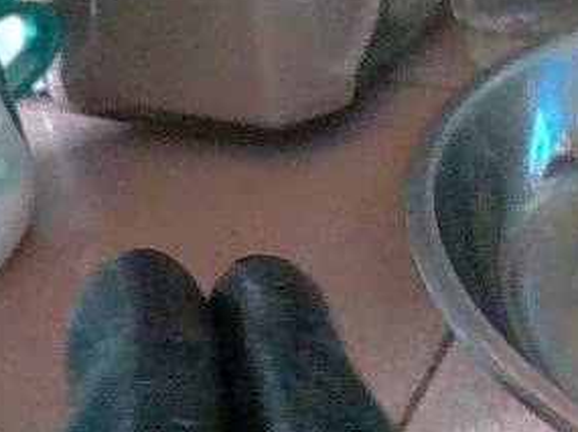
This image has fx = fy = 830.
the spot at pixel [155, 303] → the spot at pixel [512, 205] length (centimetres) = 11.7
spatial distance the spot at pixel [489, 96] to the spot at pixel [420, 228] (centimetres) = 4.9
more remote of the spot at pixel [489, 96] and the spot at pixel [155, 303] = spot at pixel [489, 96]
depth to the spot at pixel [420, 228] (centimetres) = 15.8
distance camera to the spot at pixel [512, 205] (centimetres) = 18.5
